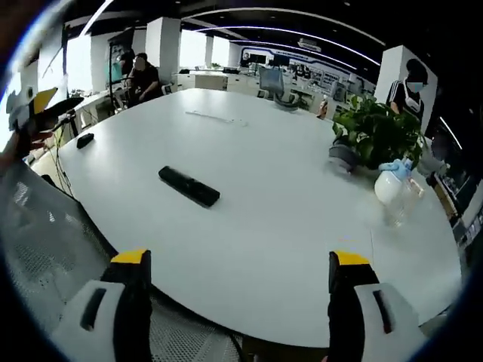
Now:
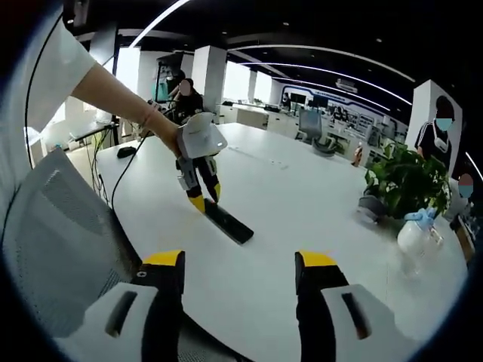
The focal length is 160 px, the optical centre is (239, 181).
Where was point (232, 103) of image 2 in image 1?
[189, 71]
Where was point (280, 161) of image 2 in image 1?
[241, 119]
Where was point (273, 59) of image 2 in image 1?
[230, 22]
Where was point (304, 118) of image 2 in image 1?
[265, 76]
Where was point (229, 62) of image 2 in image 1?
[183, 31]
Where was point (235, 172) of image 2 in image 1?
[195, 135]
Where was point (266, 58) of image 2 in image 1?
[223, 22]
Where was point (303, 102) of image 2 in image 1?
[263, 62]
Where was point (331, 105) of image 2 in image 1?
[293, 63]
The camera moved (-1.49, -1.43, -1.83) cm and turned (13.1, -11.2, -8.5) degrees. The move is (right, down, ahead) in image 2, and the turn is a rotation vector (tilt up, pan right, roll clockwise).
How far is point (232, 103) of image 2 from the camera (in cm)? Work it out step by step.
Match in image 1: (189, 71)
Lens distortion: too large to triangulate
Depth ≈ 353.2 cm
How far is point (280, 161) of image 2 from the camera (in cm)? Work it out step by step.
Match in image 1: (241, 119)
Lens distortion: small
With the camera's turn undone = (241, 119) rotated by (-13.1, 11.2, 8.5) degrees = (278, 160)
Parallax in x = 278 - 280 = -2 px, too small to triangulate
Depth ≈ 68.3 cm
